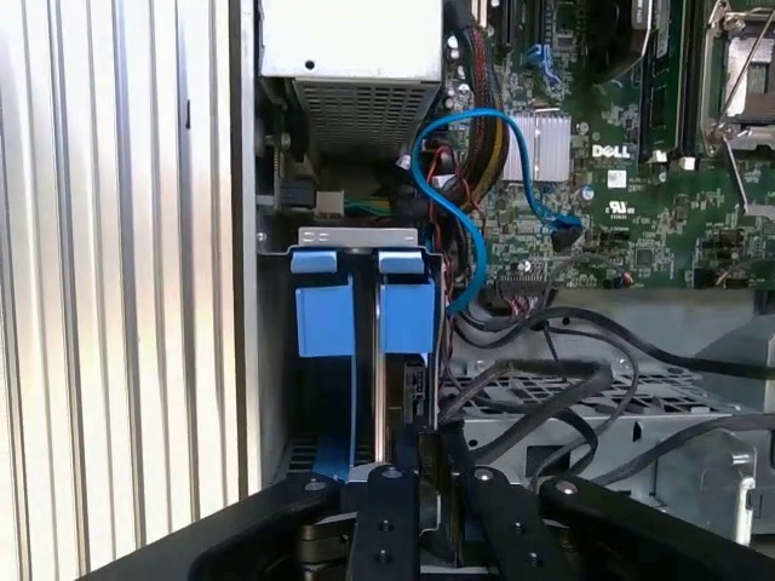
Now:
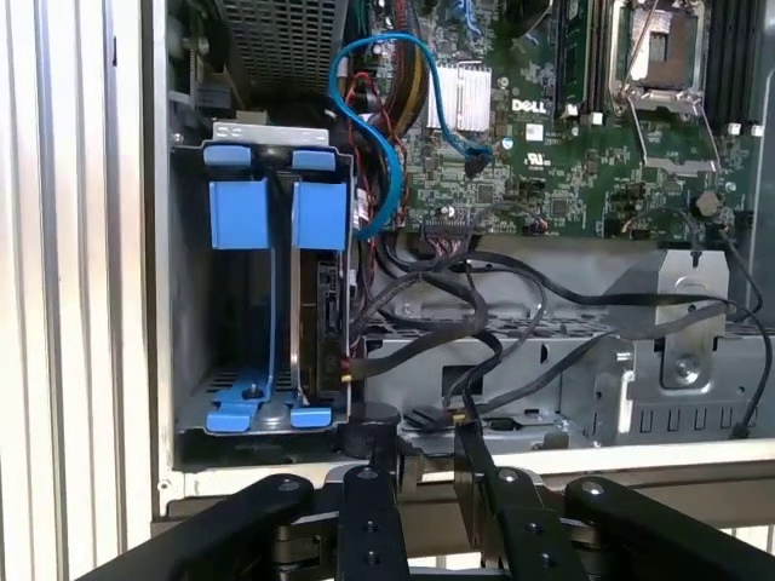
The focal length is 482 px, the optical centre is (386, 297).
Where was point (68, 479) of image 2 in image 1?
[148, 534]
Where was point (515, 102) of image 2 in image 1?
[595, 148]
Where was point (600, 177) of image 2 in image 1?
[689, 223]
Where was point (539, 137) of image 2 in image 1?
[622, 183]
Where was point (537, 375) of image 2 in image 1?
[630, 457]
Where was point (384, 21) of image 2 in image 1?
[456, 71]
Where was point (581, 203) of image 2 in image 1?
[669, 252]
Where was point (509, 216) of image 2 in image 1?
[589, 268]
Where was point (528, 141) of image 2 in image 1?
[610, 188]
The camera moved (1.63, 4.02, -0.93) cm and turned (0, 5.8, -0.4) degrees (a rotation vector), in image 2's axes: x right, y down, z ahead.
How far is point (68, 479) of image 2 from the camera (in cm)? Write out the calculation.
Match in image 1: (148, 534)
Lens distortion: small
Corrected for the turn = (148, 534) rotated by (0, -5.8, 0.4) degrees = (82, 546)
Disparity in y = 546 − 479 = 67 px
Pixels from centre = 546 − 297 = 249 px
Depth = (focal length × move down − pixels from centre × move ahead) / disparity = (482 × 4.02 − 249 × (-0.93)) / 67 = (1937.64 − (-231.57)) / 67 = 2169.21 / 67 = 32.4 cm
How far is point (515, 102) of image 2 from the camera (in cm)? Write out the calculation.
Match in image 1: (595, 148)
Lens distortion: small
Corrected for the turn = (595, 148) rotated by (0, -5.8, 0.4) degrees = (540, 155)
Disparity in y = 155 − 102 = 53 px
Pixels from centre = 155 − 297 = -142 px
Depth = (focal length × move down − pixels from centre × move ahead) / disparity = (482 × 4.02 − (-142) × (-0.93)) / 53 = (1937.64 − 132.06) / 53 = 1805.58 / 53 = 34.1 cm
